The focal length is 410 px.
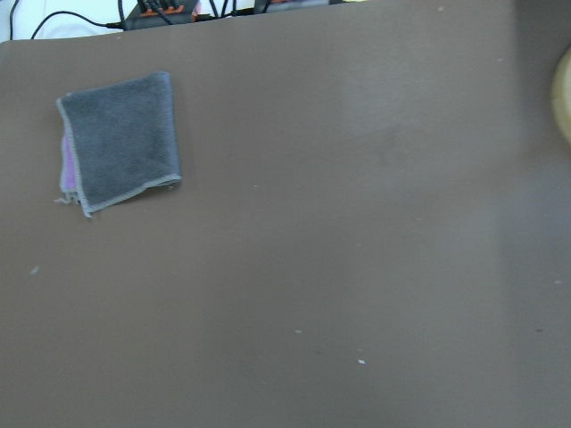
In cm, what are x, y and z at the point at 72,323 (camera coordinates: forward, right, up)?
(40.1, -20.8, -10.8)

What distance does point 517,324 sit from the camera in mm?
344

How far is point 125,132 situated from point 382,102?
0.847 ft

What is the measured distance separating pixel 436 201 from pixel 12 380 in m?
0.439

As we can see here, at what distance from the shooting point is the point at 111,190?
41.5 cm

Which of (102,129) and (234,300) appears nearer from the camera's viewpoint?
(234,300)

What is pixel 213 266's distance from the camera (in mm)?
392

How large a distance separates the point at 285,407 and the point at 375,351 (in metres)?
0.093

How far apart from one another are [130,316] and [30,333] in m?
0.105

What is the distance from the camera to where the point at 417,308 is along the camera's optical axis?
0.358m

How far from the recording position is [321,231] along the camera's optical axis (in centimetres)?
38.2

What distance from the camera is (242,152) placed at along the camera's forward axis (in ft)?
1.340

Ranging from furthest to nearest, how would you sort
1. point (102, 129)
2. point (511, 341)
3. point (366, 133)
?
point (102, 129) > point (366, 133) > point (511, 341)

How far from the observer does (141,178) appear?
414mm

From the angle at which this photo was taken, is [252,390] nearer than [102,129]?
Yes

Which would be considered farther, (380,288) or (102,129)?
(102,129)

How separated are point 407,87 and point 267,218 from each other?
0.601 feet

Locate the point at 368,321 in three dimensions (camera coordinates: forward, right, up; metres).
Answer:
(0.362, 0.072, -0.096)

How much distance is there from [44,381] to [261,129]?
322mm

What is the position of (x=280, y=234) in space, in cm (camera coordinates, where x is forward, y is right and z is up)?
(38.8, -0.6, -2.1)

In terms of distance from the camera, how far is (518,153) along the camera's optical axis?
36.8 cm

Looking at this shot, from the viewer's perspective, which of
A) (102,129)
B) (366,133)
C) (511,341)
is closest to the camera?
(511,341)

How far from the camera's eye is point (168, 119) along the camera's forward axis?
420 mm
